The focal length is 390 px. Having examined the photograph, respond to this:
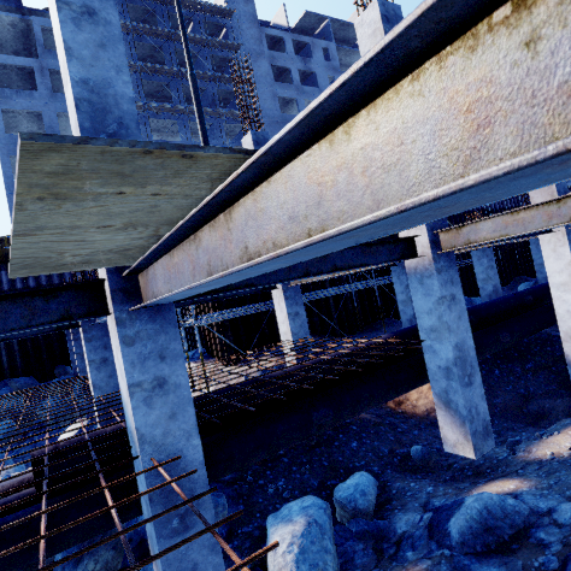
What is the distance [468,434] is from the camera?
648 centimetres

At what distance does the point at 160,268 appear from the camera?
10.6ft

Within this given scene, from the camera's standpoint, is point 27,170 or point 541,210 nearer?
point 27,170

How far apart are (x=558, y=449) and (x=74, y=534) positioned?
7.95m

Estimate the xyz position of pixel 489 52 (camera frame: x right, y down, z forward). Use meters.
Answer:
(0.43, -0.49, 0.80)

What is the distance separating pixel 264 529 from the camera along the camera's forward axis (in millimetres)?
6544

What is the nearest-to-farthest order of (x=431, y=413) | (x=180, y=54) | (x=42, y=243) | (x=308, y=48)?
(x=42, y=243) → (x=431, y=413) → (x=180, y=54) → (x=308, y=48)

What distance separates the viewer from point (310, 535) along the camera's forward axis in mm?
5138

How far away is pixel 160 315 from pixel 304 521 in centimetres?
352

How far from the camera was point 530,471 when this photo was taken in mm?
6536

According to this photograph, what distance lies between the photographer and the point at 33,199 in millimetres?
1378

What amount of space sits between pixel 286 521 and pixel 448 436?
10.7ft

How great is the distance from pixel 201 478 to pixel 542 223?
5406 mm

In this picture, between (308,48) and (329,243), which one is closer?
(329,243)

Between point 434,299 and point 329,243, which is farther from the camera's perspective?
point 434,299

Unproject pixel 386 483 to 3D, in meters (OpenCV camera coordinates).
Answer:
(1.92, 3.78, 7.44)

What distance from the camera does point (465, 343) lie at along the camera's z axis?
666 centimetres

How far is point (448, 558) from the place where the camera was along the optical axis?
476 centimetres

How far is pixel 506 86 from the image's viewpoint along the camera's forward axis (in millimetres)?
781

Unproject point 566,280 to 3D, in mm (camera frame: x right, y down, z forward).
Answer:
(6772, -143, 9271)

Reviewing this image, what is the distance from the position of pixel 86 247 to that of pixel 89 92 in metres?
2.55

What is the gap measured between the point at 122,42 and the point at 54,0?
0.69 m

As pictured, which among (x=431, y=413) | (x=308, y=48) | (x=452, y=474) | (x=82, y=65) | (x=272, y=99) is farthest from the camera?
(x=308, y=48)
